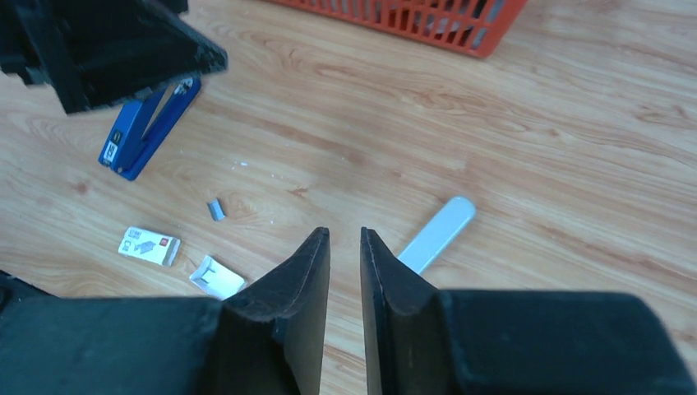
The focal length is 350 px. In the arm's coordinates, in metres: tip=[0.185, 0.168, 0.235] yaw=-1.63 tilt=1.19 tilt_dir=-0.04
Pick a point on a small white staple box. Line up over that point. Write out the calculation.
Small white staple box: at (149, 246)
Spot straight below the gripper: (357, 280)
Gap right in the picture ≈ -0.217 m
Gap up in the picture ≈ 0.035 m
Picture right, in the arm's axes = (cos(yaw), sin(yaw)) = (cos(-1.63), sin(-1.63)) = (-0.059, -0.998)
Picture up, in the arm's axes = (-sin(yaw), cos(yaw)) = (0.998, -0.059)
Move = gap right × picture right + gap up × picture up = -0.217 × (-0.059, -0.998) + 0.035 × (0.998, -0.059) = (0.048, 0.215) m
Target = tip + move = (0.185, 0.168) + (0.048, 0.215) = (0.233, 0.383) m
Length of the move = √(0.048² + 0.215²) = 0.220 m
Lined up before moving (within 0.02 m)? 0.220 ≥ 0.02, so no
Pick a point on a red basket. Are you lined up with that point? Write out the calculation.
Red basket: at (460, 25)
Spot straight below the gripper: (357, 280)
Gap right in the picture ≈ 0.119 m
Gap up in the picture ≈ 0.261 m
Picture right, in the arm's axes = (cos(yaw), sin(yaw)) = (cos(-1.63), sin(-1.63)) = (-0.059, -0.998)
Picture up, in the arm's axes = (-sin(yaw), cos(yaw)) = (0.998, -0.059)
Move = gap right × picture right + gap up × picture up = 0.119 × (-0.059, -0.998) + 0.261 × (0.998, -0.059) = (0.253, -0.134) m
Target = tip + move = (0.185, 0.168) + (0.253, -0.134) = (0.438, 0.034) m
Length of the move = √(0.253² + (-0.134)²) = 0.286 m
Lined up (within 0.02 m)? 0.286 ≥ 0.02, so no
